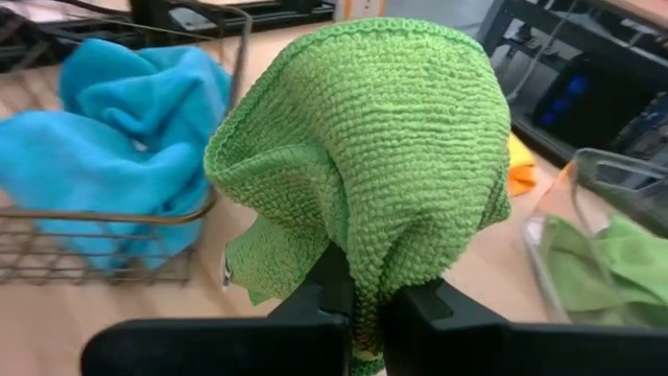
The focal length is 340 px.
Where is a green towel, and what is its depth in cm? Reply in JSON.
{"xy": [364, 146], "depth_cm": 8.0}
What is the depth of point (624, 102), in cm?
194.9
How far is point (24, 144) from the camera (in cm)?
26.4
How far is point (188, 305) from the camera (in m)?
0.27
